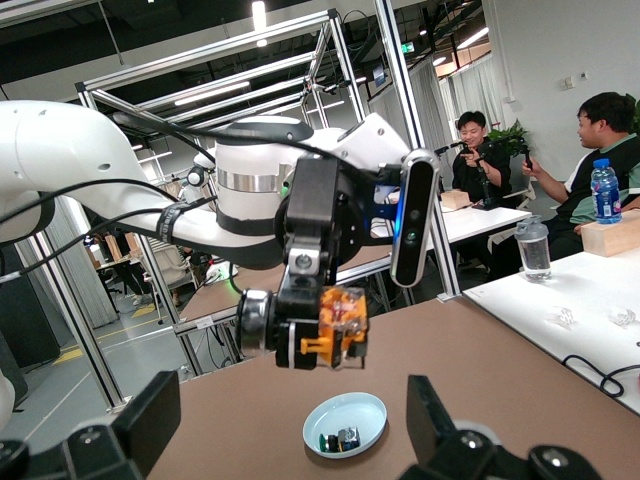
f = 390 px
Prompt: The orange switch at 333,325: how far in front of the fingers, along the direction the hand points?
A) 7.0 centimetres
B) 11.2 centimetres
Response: B)

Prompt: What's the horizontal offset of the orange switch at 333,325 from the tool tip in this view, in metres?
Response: Right by 0.020 metres

